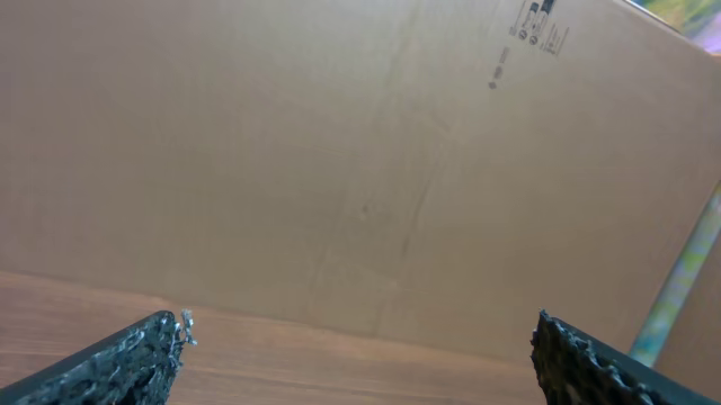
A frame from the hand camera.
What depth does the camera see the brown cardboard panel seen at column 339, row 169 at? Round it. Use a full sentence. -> Measured from the camera, the brown cardboard panel seen at column 339, row 169 is 0.62 m away.
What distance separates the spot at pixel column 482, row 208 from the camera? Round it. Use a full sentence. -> In camera coordinates, the spot at pixel column 482, row 208 has a depth of 0.71 m.
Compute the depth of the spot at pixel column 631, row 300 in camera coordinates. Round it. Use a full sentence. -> From the lens, the spot at pixel column 631, row 300 is about 0.87 m away.
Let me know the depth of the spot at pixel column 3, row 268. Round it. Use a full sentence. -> Measured from the camera, the spot at pixel column 3, row 268 is 0.53 m away.
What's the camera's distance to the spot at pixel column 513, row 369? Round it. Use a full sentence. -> The photo places the spot at pixel column 513, row 369 at a depth of 0.76 m.
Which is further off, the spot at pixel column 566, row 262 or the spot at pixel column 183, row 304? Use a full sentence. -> Ranking the spot at pixel column 566, row 262 and the spot at pixel column 183, row 304 by depth, the farther comes out as the spot at pixel column 566, row 262.
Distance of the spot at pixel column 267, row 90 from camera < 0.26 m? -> no
